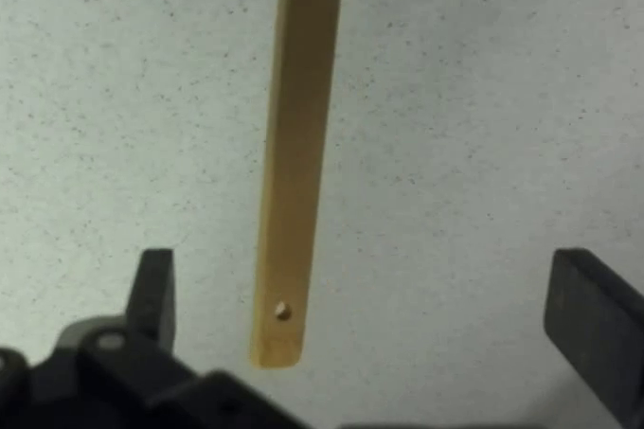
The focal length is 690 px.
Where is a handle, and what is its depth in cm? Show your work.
Position in the image: (302, 116)
Opposite edges: (269, 100), (329, 106)
Apparent size = √((329 − 269)² + (106 − 100)²) = 60 px
True size ≈ 1.4 cm
Distance from the camera = focal length × true size ÷ apparent size = 690 × 1.4 ÷ 60 = 16.1 cm
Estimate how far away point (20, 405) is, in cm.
10.5
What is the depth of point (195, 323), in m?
0.437
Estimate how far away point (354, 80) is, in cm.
33.6
